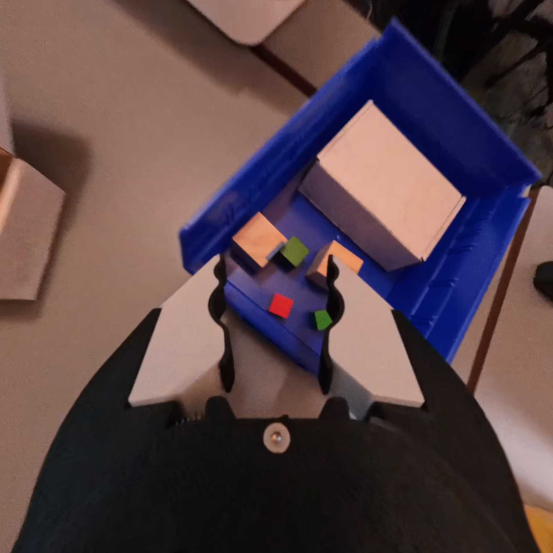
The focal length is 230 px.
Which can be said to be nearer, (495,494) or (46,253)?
(495,494)

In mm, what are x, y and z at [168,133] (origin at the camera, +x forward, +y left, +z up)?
(257, 119, 159)

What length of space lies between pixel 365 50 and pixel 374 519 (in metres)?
0.293

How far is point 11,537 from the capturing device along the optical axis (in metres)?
0.184

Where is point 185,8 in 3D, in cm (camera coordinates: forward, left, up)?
(28.0, 11.0, 32.3)

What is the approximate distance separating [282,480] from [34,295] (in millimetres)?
273

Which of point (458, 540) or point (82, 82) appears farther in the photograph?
point (82, 82)

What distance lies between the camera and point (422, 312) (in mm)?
230

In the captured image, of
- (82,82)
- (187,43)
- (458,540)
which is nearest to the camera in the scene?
(458,540)

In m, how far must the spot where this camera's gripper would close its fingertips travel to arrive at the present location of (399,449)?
0.119

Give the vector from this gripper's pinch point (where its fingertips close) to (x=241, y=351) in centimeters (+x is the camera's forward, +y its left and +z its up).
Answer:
(9.2, 3.7, -9.3)

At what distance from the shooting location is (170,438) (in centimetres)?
4.9

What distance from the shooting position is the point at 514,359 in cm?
33.0

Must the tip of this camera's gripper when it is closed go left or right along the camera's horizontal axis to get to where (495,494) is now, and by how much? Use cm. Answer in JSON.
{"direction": "right", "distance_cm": 4.3}

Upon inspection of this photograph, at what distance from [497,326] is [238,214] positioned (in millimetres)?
392

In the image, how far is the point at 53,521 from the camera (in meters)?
0.042

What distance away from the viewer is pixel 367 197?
23.9 cm

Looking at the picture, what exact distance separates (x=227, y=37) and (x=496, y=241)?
384 mm

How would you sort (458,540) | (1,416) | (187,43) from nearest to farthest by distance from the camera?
1. (458,540)
2. (1,416)
3. (187,43)

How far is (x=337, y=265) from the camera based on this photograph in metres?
0.119

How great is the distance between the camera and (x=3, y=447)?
0.191m

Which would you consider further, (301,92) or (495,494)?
(301,92)

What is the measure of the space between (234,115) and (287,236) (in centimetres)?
15.9

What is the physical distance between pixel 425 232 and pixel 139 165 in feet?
1.028

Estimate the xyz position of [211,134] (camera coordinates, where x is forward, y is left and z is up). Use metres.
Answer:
(0.269, 0.075, 0.164)

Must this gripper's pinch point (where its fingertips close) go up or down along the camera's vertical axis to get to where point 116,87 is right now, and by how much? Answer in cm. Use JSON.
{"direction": "up", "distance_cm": 18.9}

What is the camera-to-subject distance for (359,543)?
3.7cm
